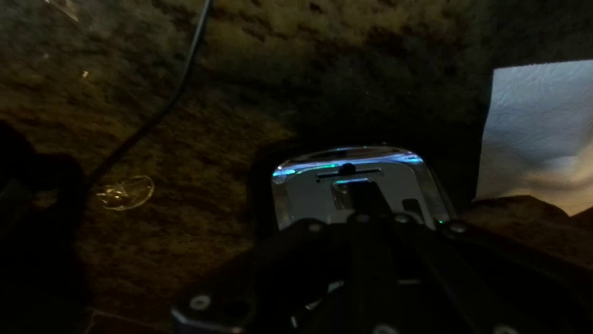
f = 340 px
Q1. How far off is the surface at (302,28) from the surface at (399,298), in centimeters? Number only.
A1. 22.4

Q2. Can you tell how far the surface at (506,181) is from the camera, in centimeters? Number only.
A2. 38.1

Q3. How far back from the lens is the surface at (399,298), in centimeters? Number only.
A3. 8.0

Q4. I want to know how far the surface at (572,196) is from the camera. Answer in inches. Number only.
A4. 15.1

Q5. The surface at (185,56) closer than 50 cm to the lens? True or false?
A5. True.

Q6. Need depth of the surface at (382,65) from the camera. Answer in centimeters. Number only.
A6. 28.3

